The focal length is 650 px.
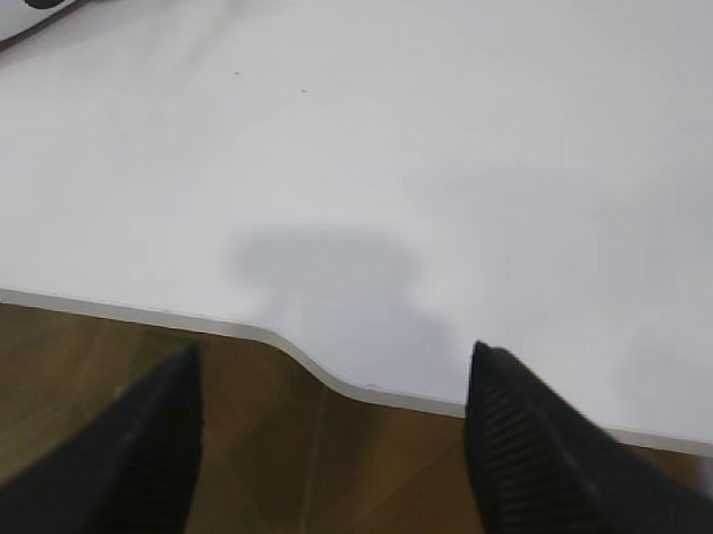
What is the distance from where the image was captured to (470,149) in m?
0.424

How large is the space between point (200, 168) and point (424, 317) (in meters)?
0.166

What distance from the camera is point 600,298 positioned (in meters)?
0.372

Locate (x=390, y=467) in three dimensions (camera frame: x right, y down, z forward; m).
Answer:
(0.059, 0.357, 1.162)

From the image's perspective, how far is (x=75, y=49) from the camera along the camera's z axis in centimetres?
44.2

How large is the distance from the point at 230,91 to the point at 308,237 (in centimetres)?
12.9

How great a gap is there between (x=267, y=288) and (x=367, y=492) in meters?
0.870

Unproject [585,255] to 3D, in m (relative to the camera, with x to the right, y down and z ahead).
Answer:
(0.135, -0.007, 0.387)

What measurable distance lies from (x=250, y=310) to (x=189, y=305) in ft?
0.107

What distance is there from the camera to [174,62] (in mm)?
444

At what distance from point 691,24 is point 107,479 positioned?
0.563m

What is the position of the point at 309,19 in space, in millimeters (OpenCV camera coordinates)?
(-35, -185, 480)

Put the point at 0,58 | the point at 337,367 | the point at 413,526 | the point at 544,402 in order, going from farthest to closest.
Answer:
the point at 413,526 > the point at 0,58 > the point at 337,367 > the point at 544,402

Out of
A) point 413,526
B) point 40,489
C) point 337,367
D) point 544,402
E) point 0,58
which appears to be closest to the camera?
point 40,489

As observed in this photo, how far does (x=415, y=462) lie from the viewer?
1.169 m

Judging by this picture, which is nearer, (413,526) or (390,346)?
(390,346)

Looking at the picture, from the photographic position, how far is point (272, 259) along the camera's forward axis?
367mm

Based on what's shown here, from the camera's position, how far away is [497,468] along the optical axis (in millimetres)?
106

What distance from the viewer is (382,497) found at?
113.5 centimetres

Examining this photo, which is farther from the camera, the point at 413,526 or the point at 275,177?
the point at 413,526

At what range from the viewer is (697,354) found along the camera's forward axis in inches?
14.12

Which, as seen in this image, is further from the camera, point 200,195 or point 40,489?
point 200,195

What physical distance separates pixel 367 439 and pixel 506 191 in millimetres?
858
